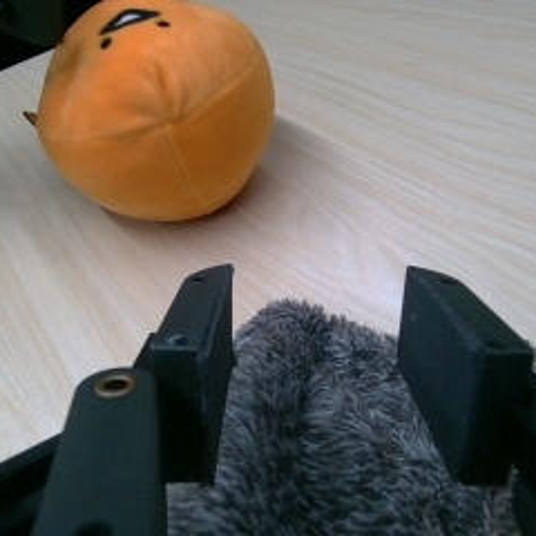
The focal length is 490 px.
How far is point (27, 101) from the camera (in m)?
0.470
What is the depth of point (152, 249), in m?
0.270
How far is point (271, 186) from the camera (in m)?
0.290
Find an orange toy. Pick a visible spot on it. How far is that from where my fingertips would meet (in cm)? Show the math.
Where the fingertips would meet: pixel (308, 296), depth ~ 11.2 cm
Orange toy: pixel (157, 115), depth ~ 21.0 cm
Ahead = object depth - fingertip depth = 21.0 - 11.2 = 9.8 cm
Right of the fingertips ~ -5.7 cm
Down from the fingertips ~ -7.3 cm
Straight-line distance = sqrt(ahead**2 + right**2 + down**2) = sqrt(9.8**2 + (-5.7)**2 + (-7.3)**2) = 13.5 cm
